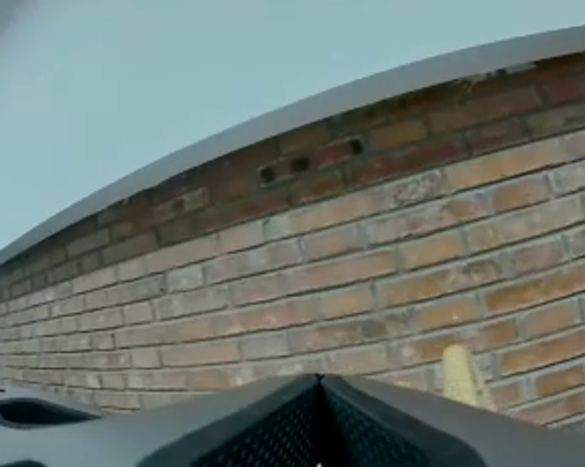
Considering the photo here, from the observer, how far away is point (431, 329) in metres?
0.507

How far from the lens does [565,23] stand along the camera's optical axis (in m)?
0.322

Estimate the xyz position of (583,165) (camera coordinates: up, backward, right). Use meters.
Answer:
(0.123, -0.416, 0.531)

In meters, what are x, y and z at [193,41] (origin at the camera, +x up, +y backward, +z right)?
(0.398, -0.574, -0.214)

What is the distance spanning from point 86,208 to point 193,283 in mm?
358

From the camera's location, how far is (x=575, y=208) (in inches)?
16.56

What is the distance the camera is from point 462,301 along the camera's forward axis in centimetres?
49.1

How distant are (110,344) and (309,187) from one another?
71.2 cm

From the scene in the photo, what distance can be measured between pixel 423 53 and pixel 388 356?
52.4cm

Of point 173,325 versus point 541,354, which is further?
point 173,325

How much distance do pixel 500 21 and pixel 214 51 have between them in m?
0.520

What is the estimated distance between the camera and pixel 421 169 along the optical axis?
53.3 cm

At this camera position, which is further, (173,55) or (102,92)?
(102,92)

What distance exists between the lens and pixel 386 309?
0.540 metres

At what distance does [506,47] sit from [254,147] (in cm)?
52.4

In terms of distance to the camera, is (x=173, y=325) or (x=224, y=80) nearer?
(x=224, y=80)

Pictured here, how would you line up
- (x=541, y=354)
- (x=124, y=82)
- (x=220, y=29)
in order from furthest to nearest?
(x=124, y=82), (x=220, y=29), (x=541, y=354)

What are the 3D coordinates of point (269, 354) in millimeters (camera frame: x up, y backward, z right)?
(-250, -619, -51)

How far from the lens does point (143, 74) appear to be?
62.2 cm

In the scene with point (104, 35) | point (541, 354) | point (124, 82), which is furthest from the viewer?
point (104, 35)

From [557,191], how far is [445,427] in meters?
0.588

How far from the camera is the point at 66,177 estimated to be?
27.64 inches

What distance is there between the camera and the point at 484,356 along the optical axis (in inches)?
18.39
